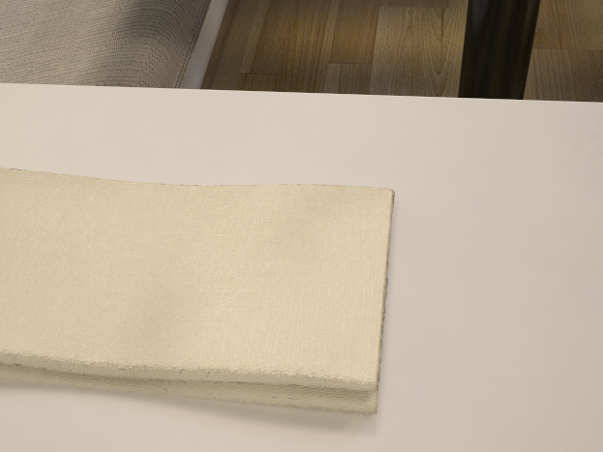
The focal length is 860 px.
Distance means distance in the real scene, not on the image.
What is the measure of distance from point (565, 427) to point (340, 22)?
5.33ft

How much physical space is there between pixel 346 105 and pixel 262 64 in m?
1.32

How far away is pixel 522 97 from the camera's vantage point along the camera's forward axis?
1.35m

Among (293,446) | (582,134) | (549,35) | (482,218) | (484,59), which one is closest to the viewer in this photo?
(293,446)

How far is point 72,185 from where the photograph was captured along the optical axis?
1.66 feet

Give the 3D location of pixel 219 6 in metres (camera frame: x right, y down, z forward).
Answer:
(-0.19, -0.49, 1.92)

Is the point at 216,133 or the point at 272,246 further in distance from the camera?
the point at 216,133

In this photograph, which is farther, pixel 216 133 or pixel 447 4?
pixel 447 4

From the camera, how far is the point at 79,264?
457mm

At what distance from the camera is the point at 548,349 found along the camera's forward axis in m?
0.42

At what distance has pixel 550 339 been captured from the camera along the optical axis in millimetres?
428

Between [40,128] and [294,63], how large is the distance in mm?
1316

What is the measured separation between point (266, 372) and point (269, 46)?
5.09 feet

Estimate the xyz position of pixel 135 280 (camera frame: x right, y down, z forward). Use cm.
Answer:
(-9, 3, 45)

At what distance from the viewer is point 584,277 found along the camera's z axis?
452 millimetres

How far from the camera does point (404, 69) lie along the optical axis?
1799 mm

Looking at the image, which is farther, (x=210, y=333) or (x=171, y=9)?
(x=171, y=9)

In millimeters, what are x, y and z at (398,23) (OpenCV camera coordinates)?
(212, -446, 1909)

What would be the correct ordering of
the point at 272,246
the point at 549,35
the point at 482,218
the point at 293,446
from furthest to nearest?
the point at 549,35 → the point at 482,218 → the point at 272,246 → the point at 293,446

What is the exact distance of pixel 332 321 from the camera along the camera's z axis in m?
0.41

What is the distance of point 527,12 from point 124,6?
555 mm

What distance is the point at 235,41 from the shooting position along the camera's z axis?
1.90 meters

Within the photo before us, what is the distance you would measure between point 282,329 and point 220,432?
0.06 meters
